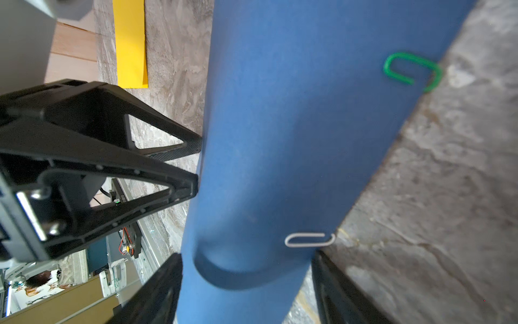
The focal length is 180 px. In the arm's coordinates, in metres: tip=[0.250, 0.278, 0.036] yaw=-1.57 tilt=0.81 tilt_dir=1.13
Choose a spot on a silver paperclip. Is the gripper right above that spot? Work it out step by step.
Silver paperclip: pixel (310, 240)
Spot straight below the gripper: (279, 240)
Offset right in the image: about 0.022 m
Offset up in the image: about 0.011 m
Image right, in the arm's axes = (cos(yaw), sin(yaw)) = (cos(-1.57), sin(-1.57)) = (0.001, -1.000)
Image up, in the arm's axes = (-sin(yaw), cos(yaw)) = (1.000, 0.001)
Move = offset right * image right + offset up * image up = 0.022 * (0.001, -1.000) + 0.011 * (1.000, 0.001) = (0.011, -0.022) m
Target = tip + move = (0.250, 0.278) + (0.011, -0.022) = (0.261, 0.256) m
Length of the move = sqrt(0.011^2 + (-0.022)^2) = 0.025 m
Lined up (within 0.02 m)? 0.025 >= 0.02, so no
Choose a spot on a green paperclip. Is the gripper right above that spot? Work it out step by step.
Green paperclip: pixel (412, 70)
Spot straight below the gripper: (279, 240)
Offset right in the image: about 0.055 m
Offset up in the image: about 0.083 m
Image right, in the arm's axes = (cos(yaw), sin(yaw)) = (cos(-1.57), sin(-1.57)) = (0.001, -1.000)
Image up, in the arm's axes = (-sin(yaw), cos(yaw)) = (1.000, 0.001)
Move = offset right * image right + offset up * image up = 0.055 * (0.001, -1.000) + 0.083 * (1.000, 0.001) = (0.083, -0.055) m
Target = tip + move = (0.250, 0.278) + (0.083, -0.055) = (0.333, 0.223) m
Length of the move = sqrt(0.083^2 + (-0.055)^2) = 0.100 m
Lined up (within 0.02 m)? 0.100 >= 0.02, so no
